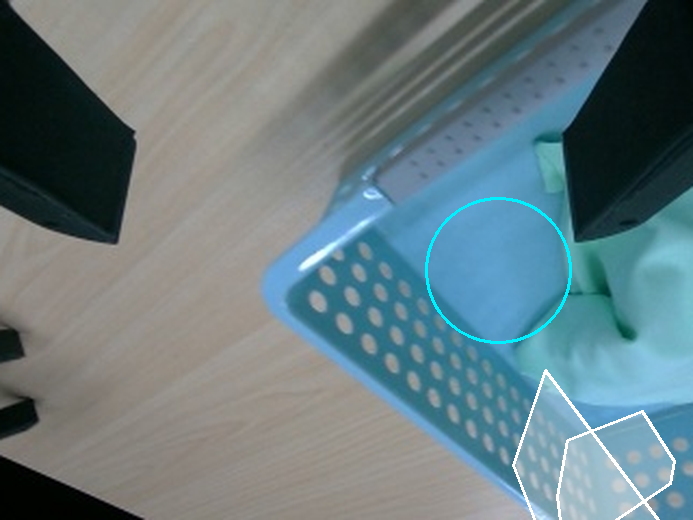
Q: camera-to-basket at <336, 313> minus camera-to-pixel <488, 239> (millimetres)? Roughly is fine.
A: approx. -43 mm
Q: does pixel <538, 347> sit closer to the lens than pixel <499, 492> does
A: yes
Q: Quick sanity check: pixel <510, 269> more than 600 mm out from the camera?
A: no
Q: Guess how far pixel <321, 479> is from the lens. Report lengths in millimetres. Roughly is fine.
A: approx. 434 mm
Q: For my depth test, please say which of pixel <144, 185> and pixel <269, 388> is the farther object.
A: pixel <269, 388>
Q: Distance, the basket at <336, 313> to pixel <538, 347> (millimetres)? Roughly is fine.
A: approx. 137 mm
